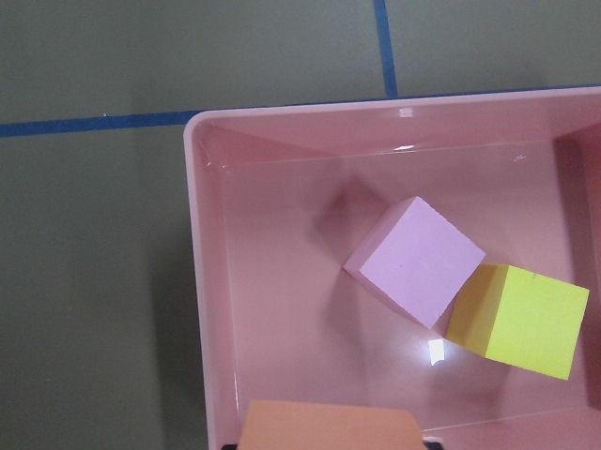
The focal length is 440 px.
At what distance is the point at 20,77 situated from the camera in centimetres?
32.8

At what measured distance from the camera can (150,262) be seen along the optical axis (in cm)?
33.1

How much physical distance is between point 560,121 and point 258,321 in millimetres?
269

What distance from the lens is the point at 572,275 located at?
0.362 meters

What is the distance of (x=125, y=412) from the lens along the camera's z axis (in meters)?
0.325

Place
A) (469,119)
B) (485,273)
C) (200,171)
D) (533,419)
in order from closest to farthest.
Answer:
(200,171)
(469,119)
(485,273)
(533,419)

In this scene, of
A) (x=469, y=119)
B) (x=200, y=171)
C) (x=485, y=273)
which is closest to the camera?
(x=200, y=171)

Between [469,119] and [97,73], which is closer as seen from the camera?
[469,119]

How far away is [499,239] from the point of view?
0.357 metres

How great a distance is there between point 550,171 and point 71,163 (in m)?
0.384

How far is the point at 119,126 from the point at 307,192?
0.153 meters

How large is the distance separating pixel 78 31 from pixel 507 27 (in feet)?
1.143

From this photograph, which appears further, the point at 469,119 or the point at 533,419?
the point at 533,419

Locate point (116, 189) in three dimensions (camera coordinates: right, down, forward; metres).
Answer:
(-0.139, -0.028, 0.331)

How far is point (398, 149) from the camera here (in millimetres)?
348

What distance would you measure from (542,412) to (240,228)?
28.6 cm

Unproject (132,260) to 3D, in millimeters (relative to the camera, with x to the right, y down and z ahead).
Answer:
(-127, 25, 330)

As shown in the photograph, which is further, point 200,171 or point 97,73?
point 97,73

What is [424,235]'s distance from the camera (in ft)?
0.955

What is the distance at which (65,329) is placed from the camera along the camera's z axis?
0.323 metres

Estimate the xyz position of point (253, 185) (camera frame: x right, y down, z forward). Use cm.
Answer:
(-3.7, -3.3, 33.9)

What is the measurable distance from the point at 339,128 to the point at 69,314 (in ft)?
0.786

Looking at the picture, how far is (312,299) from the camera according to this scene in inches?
13.35
